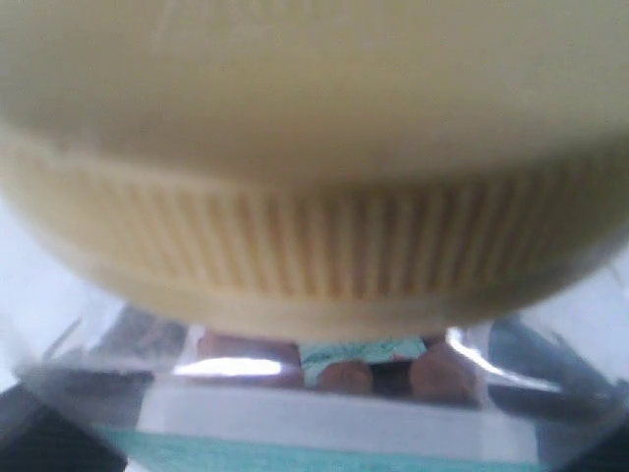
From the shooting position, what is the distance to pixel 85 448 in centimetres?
9.0

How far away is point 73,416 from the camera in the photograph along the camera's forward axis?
0.285 ft

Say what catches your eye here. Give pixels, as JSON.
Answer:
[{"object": "lid", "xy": [314, 197]}]

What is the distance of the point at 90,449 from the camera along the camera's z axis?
0.09 metres
